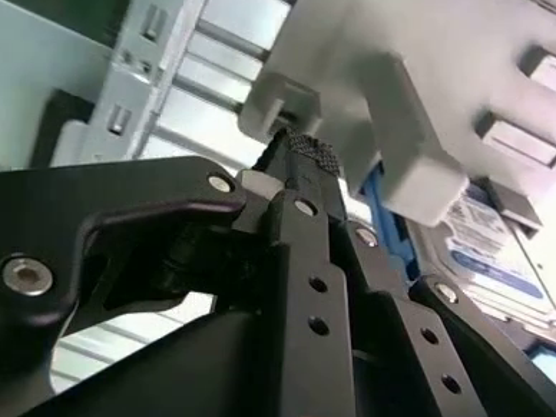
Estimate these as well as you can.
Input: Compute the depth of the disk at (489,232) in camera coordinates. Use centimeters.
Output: 33.6 cm
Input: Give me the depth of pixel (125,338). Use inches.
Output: 19.3 in
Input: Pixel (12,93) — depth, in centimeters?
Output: 20.6 cm
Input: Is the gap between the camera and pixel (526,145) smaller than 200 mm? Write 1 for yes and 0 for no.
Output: 0
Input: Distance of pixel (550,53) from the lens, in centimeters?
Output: 33.8 cm
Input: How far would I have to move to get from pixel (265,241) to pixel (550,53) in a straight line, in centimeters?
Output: 29.9 cm
